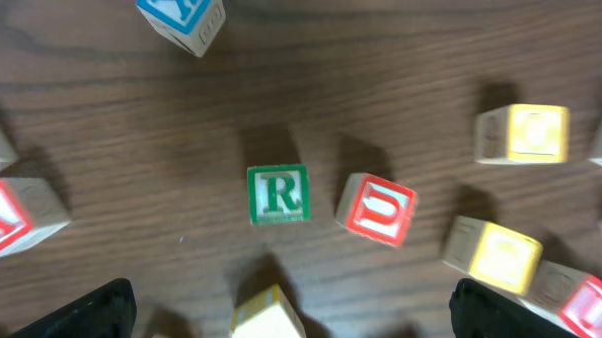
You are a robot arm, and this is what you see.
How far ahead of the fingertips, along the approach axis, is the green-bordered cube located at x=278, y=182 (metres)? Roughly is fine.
~0.07m.
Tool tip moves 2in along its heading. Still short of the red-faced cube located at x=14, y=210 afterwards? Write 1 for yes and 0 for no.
1
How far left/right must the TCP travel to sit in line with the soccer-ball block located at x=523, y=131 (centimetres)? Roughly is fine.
Right 12cm.
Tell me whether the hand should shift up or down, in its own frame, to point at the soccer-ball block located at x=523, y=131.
Up.
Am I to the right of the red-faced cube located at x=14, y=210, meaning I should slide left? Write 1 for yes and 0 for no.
1
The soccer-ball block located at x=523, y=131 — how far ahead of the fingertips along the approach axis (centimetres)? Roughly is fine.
~9cm.
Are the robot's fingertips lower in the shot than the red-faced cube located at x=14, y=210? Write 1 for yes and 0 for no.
1.
